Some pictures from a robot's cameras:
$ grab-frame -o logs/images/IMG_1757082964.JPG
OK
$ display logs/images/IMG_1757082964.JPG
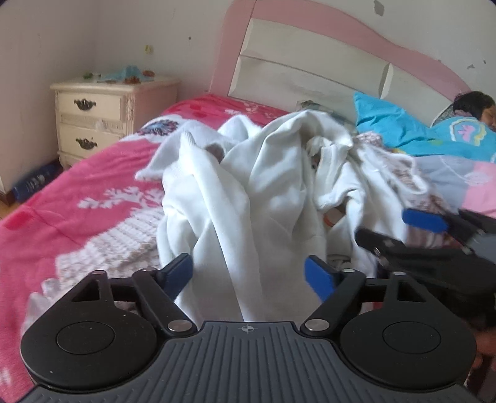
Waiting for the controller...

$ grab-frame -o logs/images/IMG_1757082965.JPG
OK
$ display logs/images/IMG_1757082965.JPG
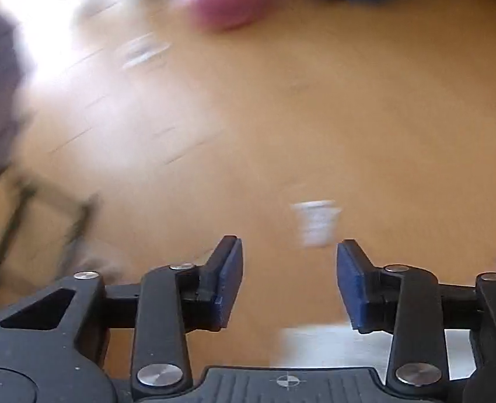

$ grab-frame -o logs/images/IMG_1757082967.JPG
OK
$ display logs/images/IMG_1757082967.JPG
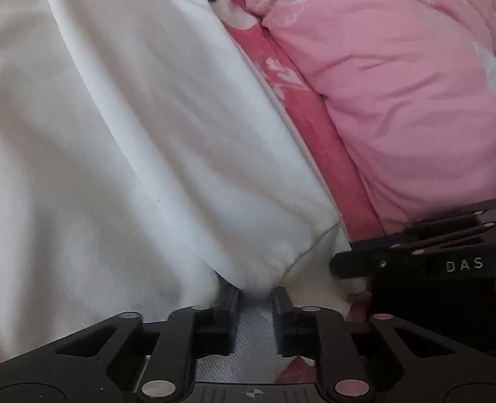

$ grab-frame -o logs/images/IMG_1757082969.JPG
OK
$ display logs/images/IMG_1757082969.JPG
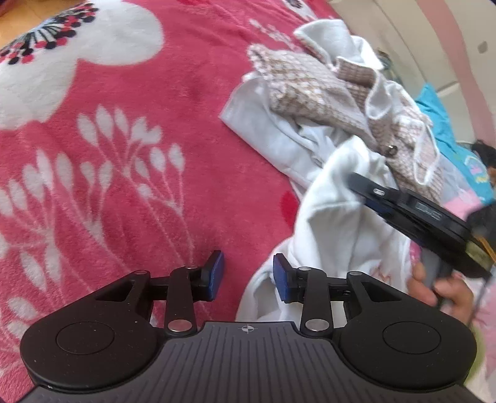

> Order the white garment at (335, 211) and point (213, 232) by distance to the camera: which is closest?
Point (213, 232) is in front.
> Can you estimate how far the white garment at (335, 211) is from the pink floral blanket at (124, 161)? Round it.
That's roughly 18 cm.
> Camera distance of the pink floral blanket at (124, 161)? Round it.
I'd say 13 cm.
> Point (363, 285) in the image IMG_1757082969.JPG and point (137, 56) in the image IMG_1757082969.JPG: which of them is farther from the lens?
Probably point (137, 56) in the image IMG_1757082969.JPG.
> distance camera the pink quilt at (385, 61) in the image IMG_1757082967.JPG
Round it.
Its depth is about 27 cm.
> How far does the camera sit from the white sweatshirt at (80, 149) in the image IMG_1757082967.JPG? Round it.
That's 15 cm.
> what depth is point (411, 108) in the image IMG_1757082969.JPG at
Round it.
Around 42 cm.
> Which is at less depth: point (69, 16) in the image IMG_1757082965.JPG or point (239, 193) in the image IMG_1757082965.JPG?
Point (239, 193) in the image IMG_1757082965.JPG is closer to the camera.
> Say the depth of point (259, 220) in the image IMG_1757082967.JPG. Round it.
18 cm, roughly.
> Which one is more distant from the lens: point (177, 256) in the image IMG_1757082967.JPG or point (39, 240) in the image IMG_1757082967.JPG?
Point (177, 256) in the image IMG_1757082967.JPG, by depth.
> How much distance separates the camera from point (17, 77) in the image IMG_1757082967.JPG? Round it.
Point (17, 77) in the image IMG_1757082967.JPG sits about 14 cm away.
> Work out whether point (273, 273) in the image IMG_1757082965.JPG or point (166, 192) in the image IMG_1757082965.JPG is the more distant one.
Point (166, 192) in the image IMG_1757082965.JPG, it's more distant.
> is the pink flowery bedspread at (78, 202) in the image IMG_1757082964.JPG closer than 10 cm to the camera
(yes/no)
No
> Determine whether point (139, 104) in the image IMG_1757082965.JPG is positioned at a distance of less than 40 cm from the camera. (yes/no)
No
